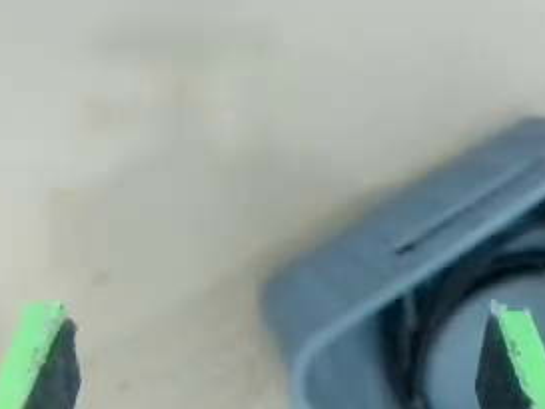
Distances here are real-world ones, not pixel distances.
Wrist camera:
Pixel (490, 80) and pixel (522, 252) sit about 10.1 centimeters from each other.
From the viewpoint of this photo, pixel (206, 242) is 37.6 centimeters away.
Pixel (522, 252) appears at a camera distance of 40.2 centimeters.
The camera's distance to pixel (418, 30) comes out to 38.2 centimeters.
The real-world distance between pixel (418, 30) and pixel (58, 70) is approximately 19.2 centimeters.
